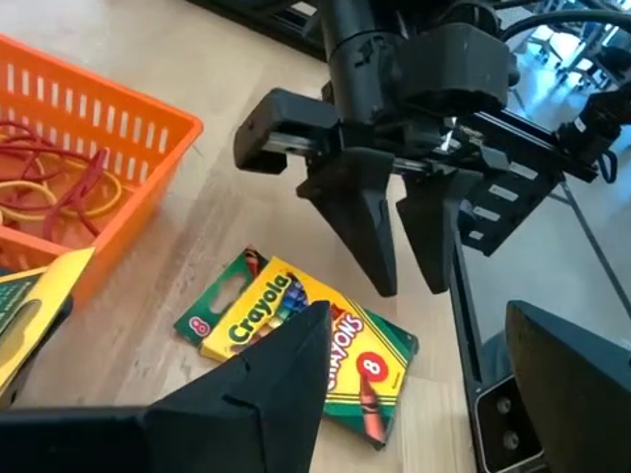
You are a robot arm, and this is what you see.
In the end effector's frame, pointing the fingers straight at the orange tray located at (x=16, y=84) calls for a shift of 20.1 centimeters left and 5.7 centimeters up.
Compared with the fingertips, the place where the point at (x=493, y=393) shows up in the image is lower.
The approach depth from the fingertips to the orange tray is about 14.0 centimeters.
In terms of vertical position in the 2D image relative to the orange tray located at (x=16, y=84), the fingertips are further down.
